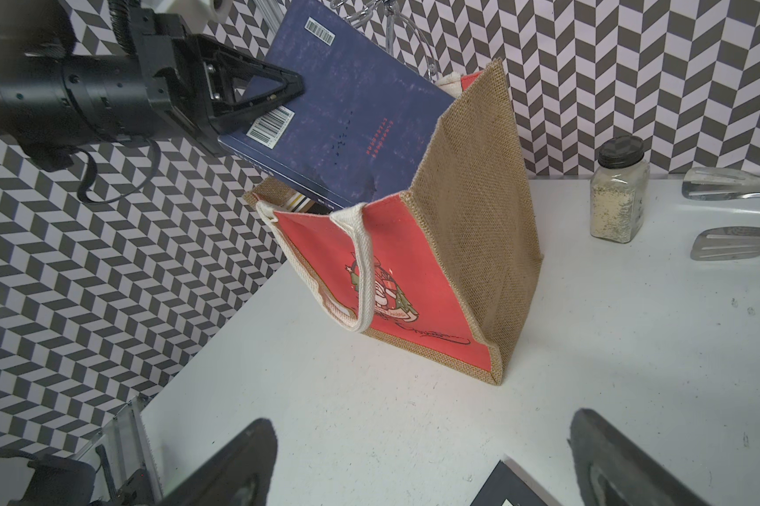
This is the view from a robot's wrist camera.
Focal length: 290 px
**Question:** Relative to the gripper's current aim, how far over and up or down is the navy book at 343,143? Tell me briefly.
**Answer:** Go 51 mm to the left and 55 mm up.

**Question:** For a student exercise: find the displacement, in the gripper frame, from the fingertips to the canvas bag at 445,240. Answer in a sentence.
**Answer:** You'd move 36 mm to the right, 0 mm up and 143 mm forward.

**Question:** Distance the end effector must still advance to draw even with the black book at 507,496? Tell me briefly.
**Answer:** 80 mm more.

**Question:** Would moving the gripper 130 mm in its pointing direction leave it still before the navy book at 343,143? True or false?
**Answer:** True.

**Question:** In this picture, the black book at 507,496 is left of the gripper or right? Tell me briefly.
**Answer:** I'd say right.

